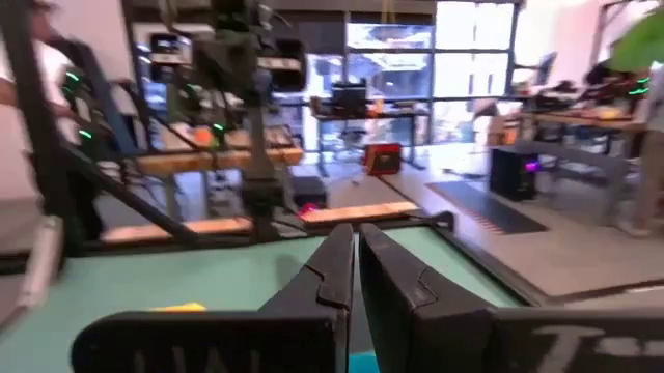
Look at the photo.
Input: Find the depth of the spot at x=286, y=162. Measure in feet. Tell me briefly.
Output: Roughly 5.4 ft.
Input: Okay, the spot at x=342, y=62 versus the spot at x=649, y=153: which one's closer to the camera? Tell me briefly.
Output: The spot at x=649, y=153, I think.
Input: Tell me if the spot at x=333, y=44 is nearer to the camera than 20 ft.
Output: Yes.
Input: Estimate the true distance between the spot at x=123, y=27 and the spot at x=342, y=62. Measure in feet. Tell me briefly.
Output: Around 7.9 ft, point to point.
